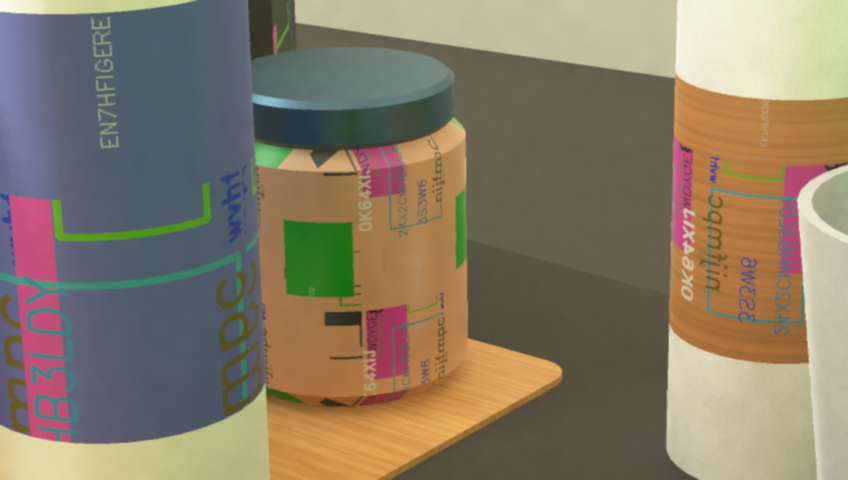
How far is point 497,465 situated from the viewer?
574 millimetres

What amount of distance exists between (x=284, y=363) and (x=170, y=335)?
0.118 m

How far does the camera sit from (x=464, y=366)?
63.9cm

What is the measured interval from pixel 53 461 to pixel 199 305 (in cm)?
5.5

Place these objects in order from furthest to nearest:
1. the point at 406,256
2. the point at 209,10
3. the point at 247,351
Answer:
the point at 406,256, the point at 247,351, the point at 209,10

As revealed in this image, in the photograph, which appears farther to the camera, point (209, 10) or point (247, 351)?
point (247, 351)

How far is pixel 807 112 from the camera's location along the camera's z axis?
0.516 meters

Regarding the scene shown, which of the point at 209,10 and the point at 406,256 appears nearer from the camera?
the point at 209,10

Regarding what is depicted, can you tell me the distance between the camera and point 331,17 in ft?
13.765

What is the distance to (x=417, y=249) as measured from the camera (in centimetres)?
59.6

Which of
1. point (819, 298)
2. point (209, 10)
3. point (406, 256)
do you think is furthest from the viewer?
point (406, 256)

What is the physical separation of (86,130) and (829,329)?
0.179 m

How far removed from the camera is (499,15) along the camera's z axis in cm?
394.5

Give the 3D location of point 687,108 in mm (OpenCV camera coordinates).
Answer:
(72, -36, 536)

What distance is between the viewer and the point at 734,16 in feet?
1.688

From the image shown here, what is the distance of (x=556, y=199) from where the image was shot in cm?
305.8

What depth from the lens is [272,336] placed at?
0.603 metres

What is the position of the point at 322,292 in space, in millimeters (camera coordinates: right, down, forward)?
(-31, 16, 592)

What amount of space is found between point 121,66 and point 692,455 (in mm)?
207

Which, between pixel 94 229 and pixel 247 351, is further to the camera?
pixel 247 351

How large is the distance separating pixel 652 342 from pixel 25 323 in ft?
0.815

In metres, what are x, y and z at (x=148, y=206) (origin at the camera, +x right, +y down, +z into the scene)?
(-0.067, -0.008, 0.476)

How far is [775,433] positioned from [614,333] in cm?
12.9
